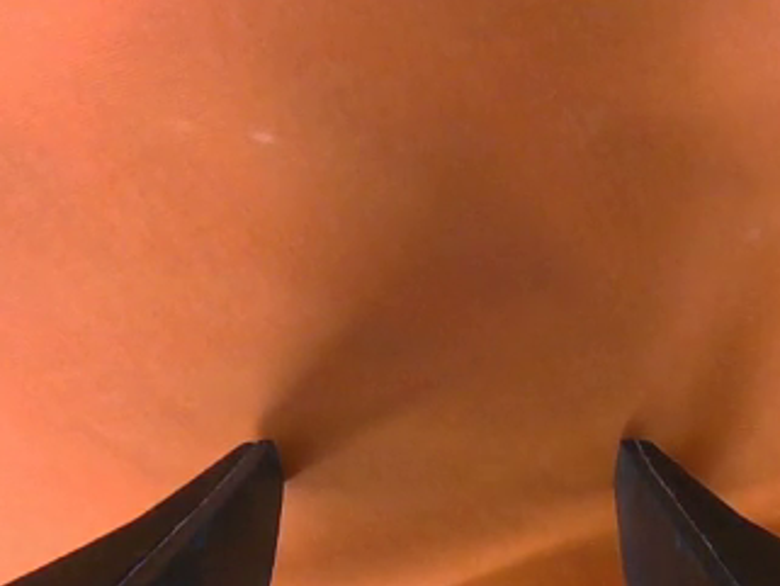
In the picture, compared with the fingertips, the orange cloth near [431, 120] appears higher.
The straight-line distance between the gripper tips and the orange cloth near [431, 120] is 2 in.
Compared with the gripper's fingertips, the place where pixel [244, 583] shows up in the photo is lower.
